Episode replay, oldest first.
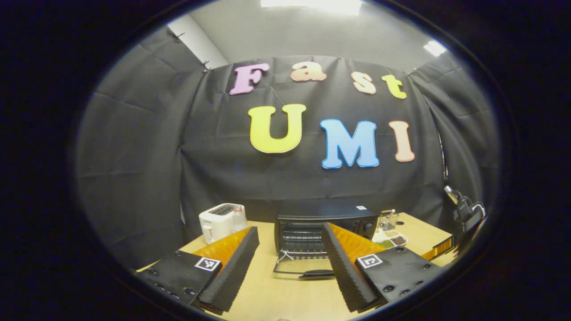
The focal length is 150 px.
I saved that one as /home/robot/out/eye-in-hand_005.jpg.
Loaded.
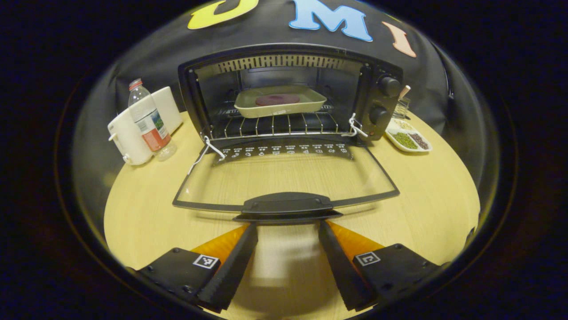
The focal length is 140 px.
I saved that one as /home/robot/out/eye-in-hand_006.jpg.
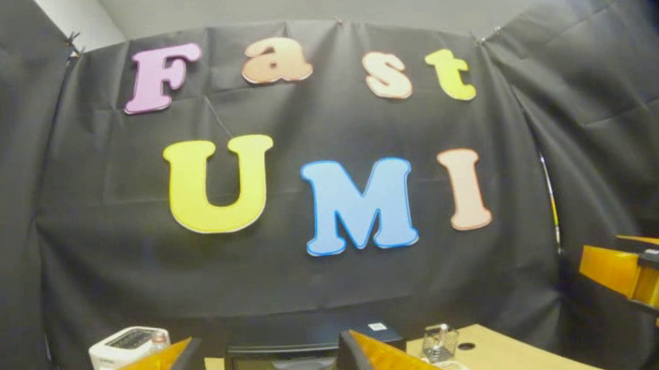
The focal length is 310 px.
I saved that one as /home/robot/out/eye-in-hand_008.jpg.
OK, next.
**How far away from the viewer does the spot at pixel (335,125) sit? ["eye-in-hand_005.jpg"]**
Around 80.3 centimeters

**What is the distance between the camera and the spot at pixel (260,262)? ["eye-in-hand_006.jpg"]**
Around 12.5 centimeters

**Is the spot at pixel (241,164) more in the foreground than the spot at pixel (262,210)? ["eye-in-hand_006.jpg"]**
No

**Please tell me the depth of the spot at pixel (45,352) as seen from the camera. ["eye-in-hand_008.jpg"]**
Around 47.4 centimeters

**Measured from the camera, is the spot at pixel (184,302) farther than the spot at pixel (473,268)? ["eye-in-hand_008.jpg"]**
No

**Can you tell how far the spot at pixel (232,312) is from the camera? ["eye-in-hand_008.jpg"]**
Around 81.3 centimeters

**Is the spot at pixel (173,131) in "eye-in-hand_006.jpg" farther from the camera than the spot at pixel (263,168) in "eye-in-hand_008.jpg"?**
No

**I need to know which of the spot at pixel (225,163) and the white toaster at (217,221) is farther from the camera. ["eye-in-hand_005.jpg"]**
The spot at pixel (225,163)

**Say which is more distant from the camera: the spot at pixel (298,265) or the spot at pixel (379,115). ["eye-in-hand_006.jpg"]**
The spot at pixel (379,115)

